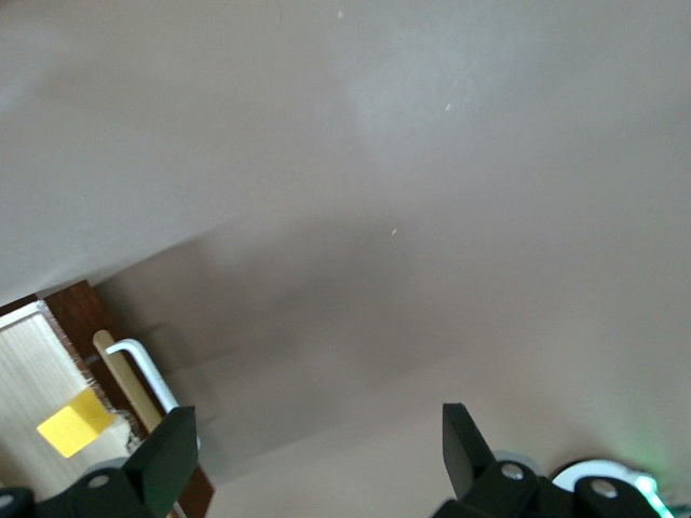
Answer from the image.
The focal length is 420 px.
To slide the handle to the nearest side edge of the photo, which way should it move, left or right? Left
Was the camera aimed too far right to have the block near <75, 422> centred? Yes
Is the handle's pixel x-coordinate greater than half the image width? No
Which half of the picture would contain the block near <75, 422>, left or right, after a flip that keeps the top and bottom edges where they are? Right
